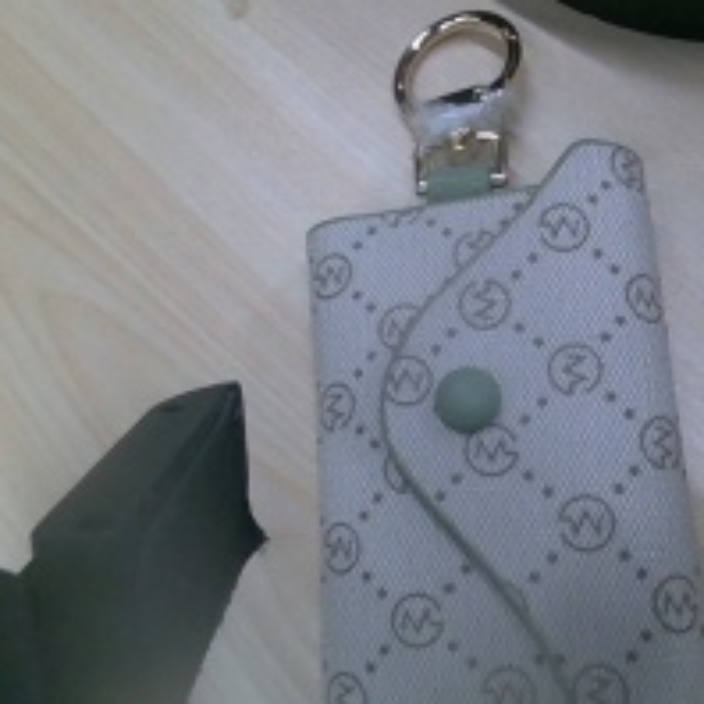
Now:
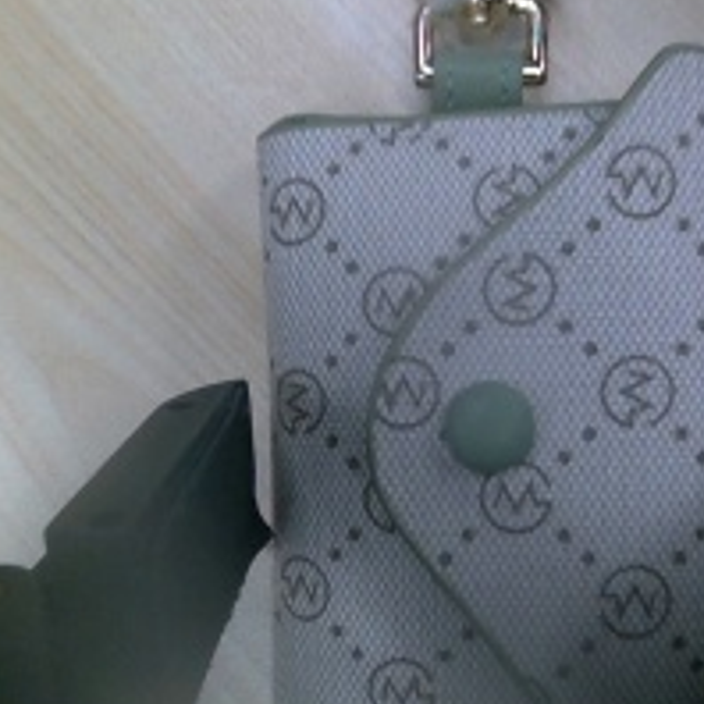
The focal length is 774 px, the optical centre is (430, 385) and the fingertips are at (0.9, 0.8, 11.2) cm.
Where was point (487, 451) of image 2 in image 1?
[467, 414]
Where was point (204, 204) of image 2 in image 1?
[271, 295]
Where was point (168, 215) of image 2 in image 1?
[246, 305]
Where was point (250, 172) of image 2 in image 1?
[304, 269]
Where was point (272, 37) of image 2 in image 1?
[318, 178]
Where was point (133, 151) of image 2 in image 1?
[221, 262]
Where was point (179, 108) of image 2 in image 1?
[254, 231]
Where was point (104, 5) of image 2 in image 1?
[204, 170]
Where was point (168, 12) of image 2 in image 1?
[247, 170]
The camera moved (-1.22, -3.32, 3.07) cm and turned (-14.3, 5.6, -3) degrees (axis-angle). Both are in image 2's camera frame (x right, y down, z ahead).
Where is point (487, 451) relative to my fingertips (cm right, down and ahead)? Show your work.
Same point in image 1: (467, 414)
Lens distortion: small
With the camera's turn undone = (467, 414) rotated by (14.3, -5.6, 3) degrees = (394, 218)
Disparity in y = 218 − 451 = -233 px
Pixels from centre = 218 − 385 = -167 px
Depth = (focal length × move down − pixels from centre × move ahead) / disparity = (774 × (-3.32) − (-167) × 3.07) / (-233) = (-2569.68 − (-512.69)) / (-233) = -2056.99 / (-233) = 8.8 cm
Right of the camera = (x − centre x) × depth / focal length = (487 − 430) × 8.8 / 774 = 0.6 cm
Down from the camera = (y − centre y) × depth / focal length = (451 − 385) × 8.8 / 774 = 0.8 cm
From the fingertips = (right, down, depth) − fingertips = (0.6, 0.8, 8.8) − (0.9, 0.8, 11.2) = (-0.3, 0.0, -2.4) cm
Is that point where the fingertips would close? yes
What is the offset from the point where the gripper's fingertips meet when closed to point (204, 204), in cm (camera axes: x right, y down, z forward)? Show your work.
Same point in image 1: (271, 295)
Lens distortion: small
With the camera's turn undone = (271, 295) rotated by (14.3, -5.6, 3) degrees = (187, 72)
Disparity in y = 72 − 204 = -132 px
Pixels from centre = 72 − 385 = -313 px
Depth = (focal length × move down − pixels from centre × move ahead) / disparity = (774 × (-3.32) − (-313) × 3.07) / (-132) = (-2569.68 − (-960.91)) / (-132) = -1608.77 / (-132) = 12.2 cm
Right of the camera = (x − centre x) × depth / focal length = (204 − 430) × 12.2 / 774 = -3.6 cm
Down from the camera = (y − centre y) × depth / focal length = (204 − 385) × 12.2 / 774 = -2.9 cm
From the fingertips = (right, down, depth) − fingertips = (-3.6, -2.9, 12.2) − (0.9, 0.8, 11.2) = (-4.5, -3.7, 1.0) cm
Is that point where the fingertips would close? no
